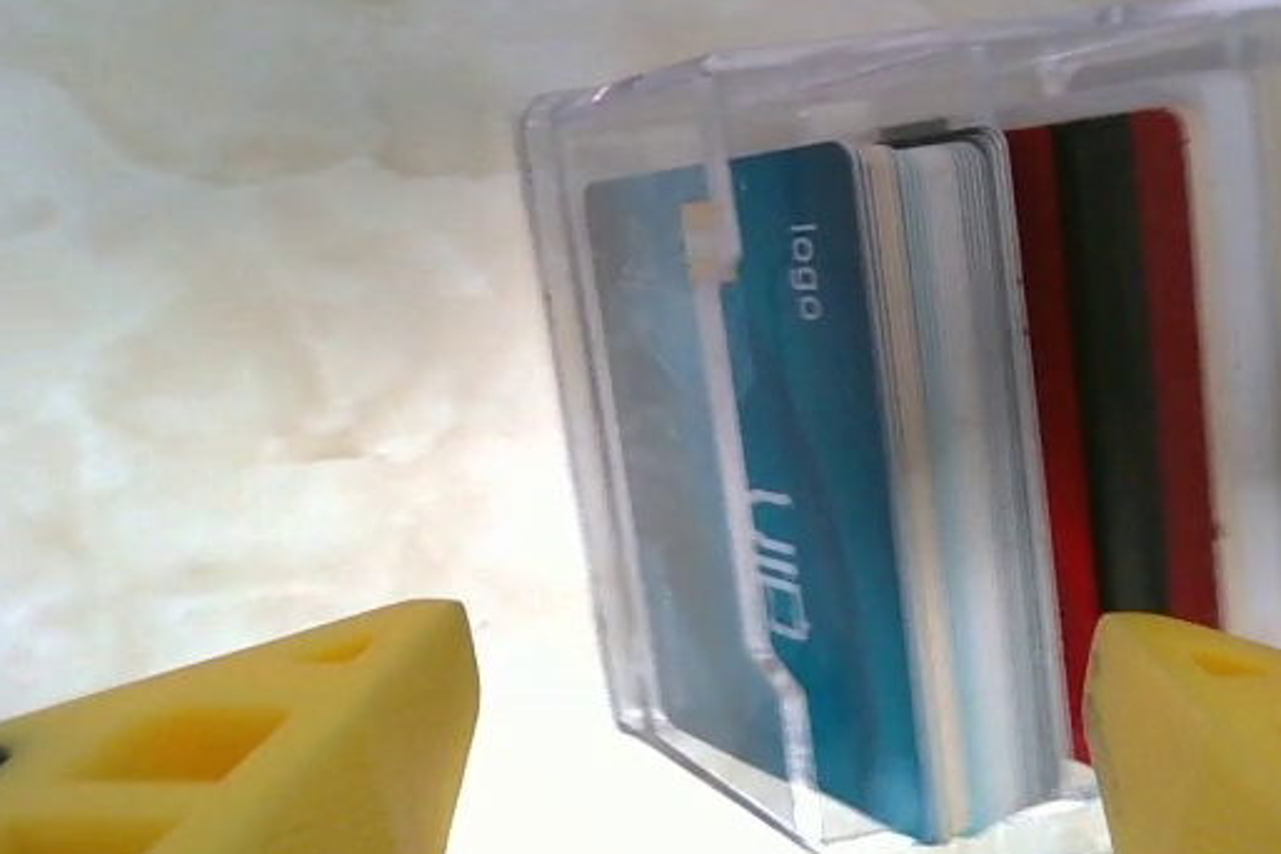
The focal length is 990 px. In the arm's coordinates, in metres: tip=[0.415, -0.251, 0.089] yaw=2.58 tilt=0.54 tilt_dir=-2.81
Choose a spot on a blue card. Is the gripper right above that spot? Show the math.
Blue card: pixel (800, 328)
Where the gripper would land: (630, 490)
Offset right in the image ≈ 0.006 m
Offset up in the image ≈ 0.031 m
Image right, in the arm's axes = (cos(yaw), sin(yaw)) = (cos(2.58), sin(2.58)) = (-0.846, 0.533)
Image up, in the arm's axes = (-sin(yaw), cos(yaw)) = (-0.533, -0.846)
Move = offset right · image right + offset up · image up = 0.006 · (-0.846, 0.533) + 0.031 · (-0.533, -0.846) = (-0.022, -0.023) m
Target = tip + move = (0.415, -0.251) + (-0.022, -0.023) = (0.393, -0.274) m
Distance to move = √((-0.022)² + (-0.023)²) = 0.032 m
Lined up (within 0.02 m)? 0.032 ≥ 0.02, so no
